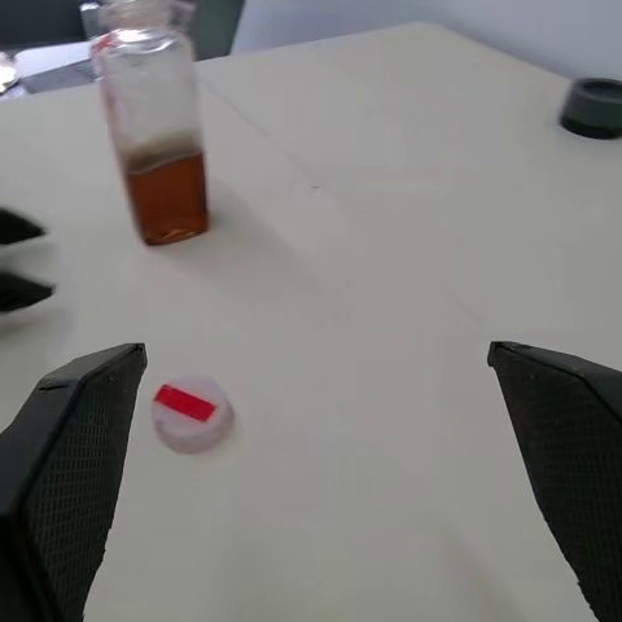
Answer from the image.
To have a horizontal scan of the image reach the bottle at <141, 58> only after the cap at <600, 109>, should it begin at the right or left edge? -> right
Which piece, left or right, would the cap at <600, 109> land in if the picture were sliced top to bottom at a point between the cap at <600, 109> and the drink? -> right
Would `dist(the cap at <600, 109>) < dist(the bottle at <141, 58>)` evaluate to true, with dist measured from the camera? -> no
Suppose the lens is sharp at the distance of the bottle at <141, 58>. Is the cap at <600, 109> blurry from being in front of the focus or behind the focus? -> behind the focus
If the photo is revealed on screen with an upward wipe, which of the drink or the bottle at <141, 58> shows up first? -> the drink
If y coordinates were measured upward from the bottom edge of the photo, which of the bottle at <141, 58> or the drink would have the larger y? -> the bottle
